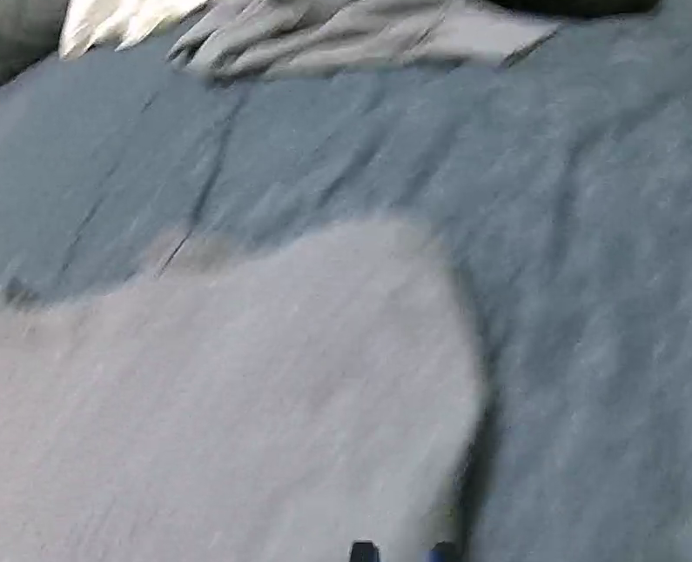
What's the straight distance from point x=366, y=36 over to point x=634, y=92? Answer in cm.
21.3
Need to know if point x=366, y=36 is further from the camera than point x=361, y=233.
yes
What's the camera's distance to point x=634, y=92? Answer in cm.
29.7
